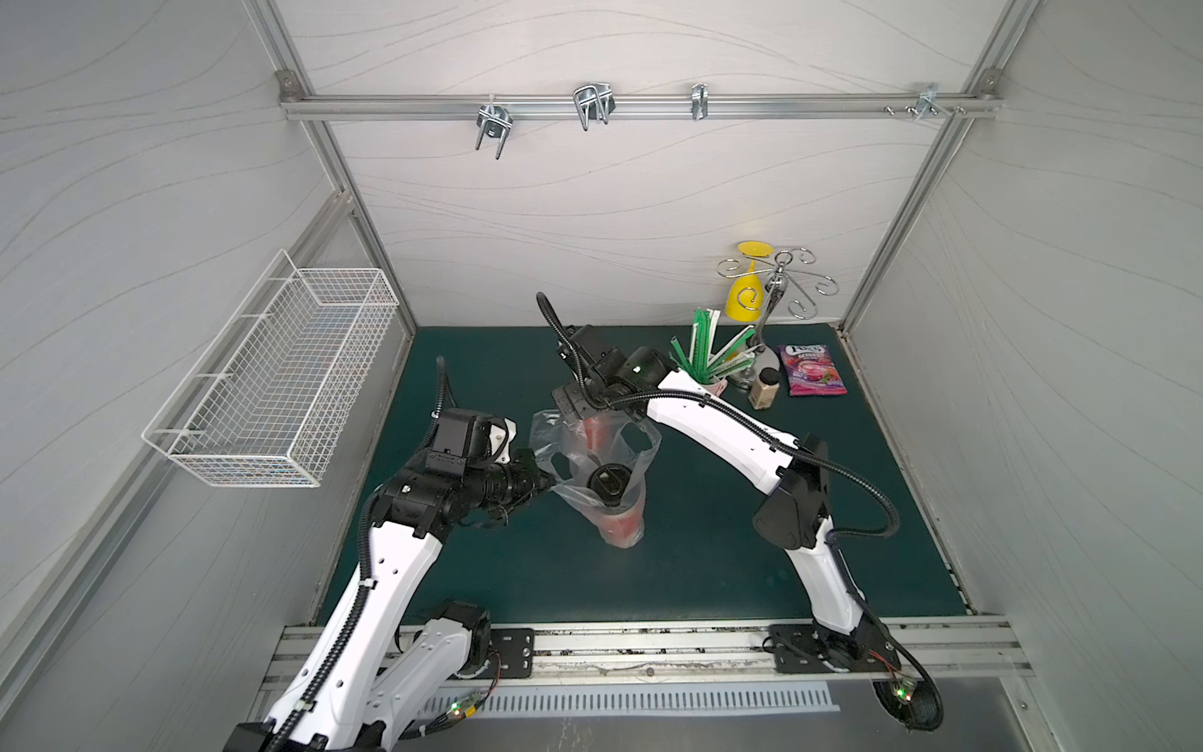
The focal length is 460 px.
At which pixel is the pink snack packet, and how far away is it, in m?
(810, 370), 1.119 m
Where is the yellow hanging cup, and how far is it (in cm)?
(749, 286), 104.6 cm
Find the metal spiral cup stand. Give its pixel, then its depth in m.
(759, 356), 1.106 m
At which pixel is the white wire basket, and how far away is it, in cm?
(270, 403), 69.4 cm
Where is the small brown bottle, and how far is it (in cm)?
(764, 390), 102.0 cm
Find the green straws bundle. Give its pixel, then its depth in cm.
(705, 368), 103.2 cm
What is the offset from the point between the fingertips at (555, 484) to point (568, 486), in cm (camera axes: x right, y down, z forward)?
2.2, 0.1, -1.2
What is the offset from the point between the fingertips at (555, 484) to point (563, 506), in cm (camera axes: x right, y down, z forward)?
1.5, 3.0, -1.5
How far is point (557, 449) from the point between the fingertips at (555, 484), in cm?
6.9
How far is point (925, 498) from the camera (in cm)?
98.7
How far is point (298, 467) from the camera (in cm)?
56.4
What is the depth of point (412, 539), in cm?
46.3
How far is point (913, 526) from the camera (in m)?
0.909
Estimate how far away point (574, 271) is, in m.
1.125
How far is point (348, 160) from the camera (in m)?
0.919
